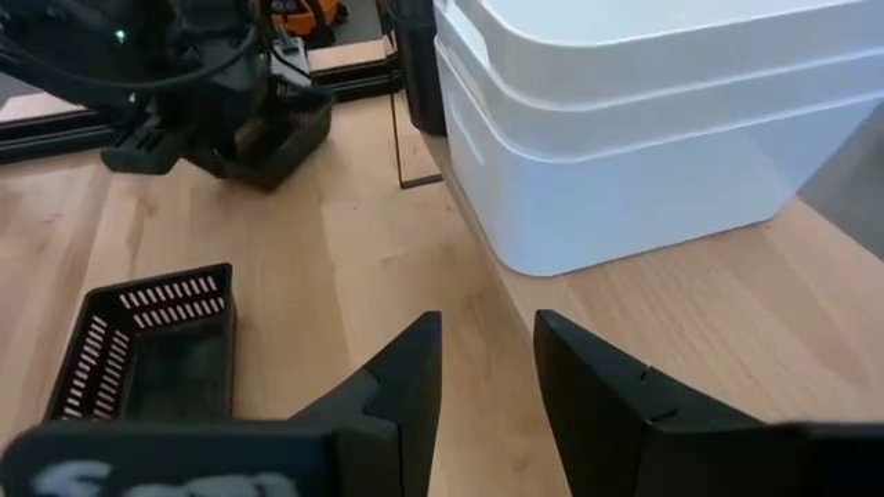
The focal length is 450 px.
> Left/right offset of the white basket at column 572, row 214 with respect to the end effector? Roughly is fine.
4 cm right
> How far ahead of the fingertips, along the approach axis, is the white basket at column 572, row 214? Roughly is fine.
9 cm
